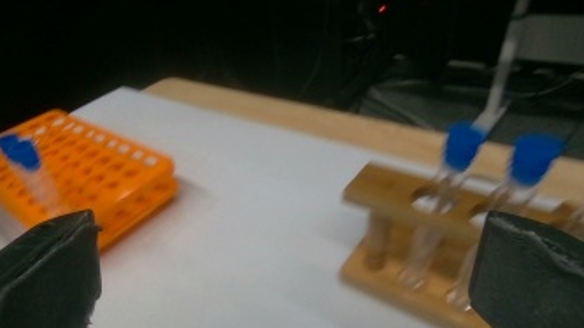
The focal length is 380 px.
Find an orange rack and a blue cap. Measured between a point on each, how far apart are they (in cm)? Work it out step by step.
Orange rack: at (109, 174), depth ≈ 34.6 cm
Blue cap: at (539, 146), depth ≈ 16.3 cm
Offset in the image plane ≈ 25.0 cm
Depth offset = 34.6 - 16.3 = 18.3 cm
Total distance = sqrt(offset in the image plane^2 + depth offset^2) = sqrt(25.0^2 + 18.3^2) = 31.0 cm
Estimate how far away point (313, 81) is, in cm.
160.2
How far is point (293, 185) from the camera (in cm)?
37.1
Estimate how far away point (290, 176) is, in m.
0.382
